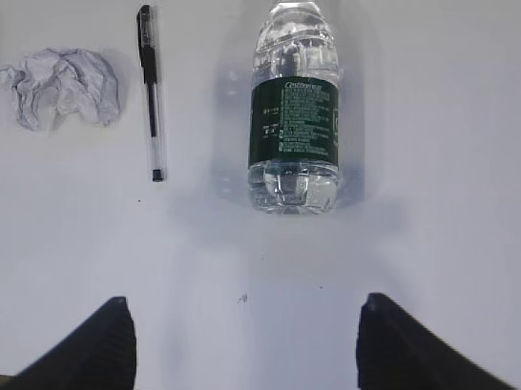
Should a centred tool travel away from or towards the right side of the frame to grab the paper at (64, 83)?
away from
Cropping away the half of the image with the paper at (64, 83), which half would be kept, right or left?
right
